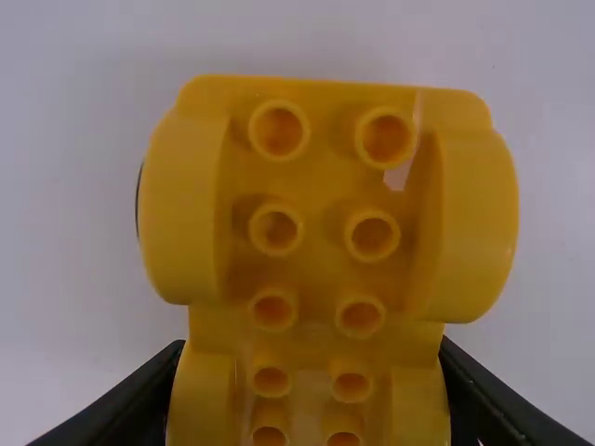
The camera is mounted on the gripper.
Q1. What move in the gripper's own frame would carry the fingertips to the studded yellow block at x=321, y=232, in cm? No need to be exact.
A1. 0cm right, 4cm up, 1cm back.

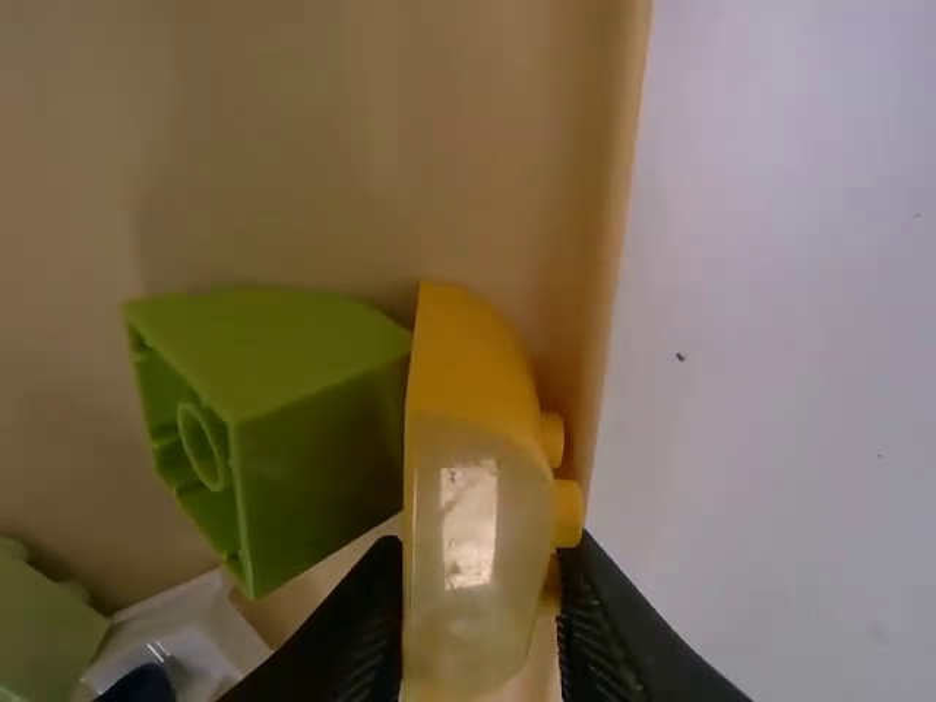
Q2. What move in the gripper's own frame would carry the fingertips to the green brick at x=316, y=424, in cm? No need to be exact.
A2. 2cm left, 3cm up, 1cm back.

